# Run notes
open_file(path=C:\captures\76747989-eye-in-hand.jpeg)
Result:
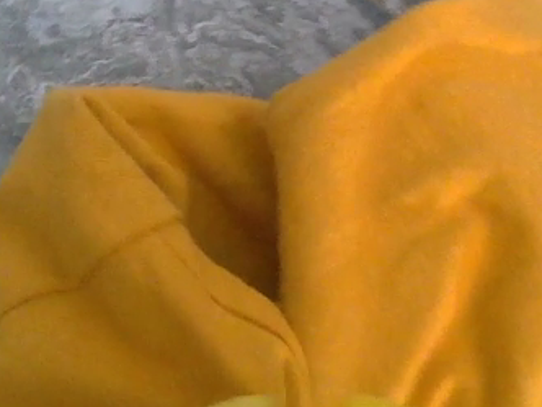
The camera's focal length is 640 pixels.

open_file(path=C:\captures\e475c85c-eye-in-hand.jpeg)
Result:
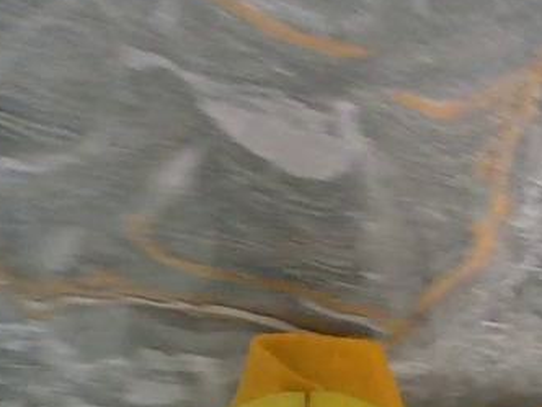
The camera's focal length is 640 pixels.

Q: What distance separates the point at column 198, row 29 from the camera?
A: 10.7 cm.
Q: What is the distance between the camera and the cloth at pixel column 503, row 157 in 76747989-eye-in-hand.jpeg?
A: 12.8 cm.
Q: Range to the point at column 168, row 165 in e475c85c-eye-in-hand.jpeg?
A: 10.8 cm.
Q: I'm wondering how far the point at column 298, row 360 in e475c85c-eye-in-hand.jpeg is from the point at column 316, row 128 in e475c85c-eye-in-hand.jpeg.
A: 3.9 cm.
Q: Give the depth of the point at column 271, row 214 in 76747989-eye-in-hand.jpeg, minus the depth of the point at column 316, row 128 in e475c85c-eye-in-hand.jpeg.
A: 2.4 cm.
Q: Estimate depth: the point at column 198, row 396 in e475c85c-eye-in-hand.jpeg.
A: 11.0 cm.
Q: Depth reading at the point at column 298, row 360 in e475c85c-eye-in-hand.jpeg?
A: 10.6 cm.
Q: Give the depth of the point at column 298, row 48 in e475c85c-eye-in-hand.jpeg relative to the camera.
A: 10.7 cm.
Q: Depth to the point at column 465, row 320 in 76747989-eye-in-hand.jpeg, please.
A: 12.4 cm.
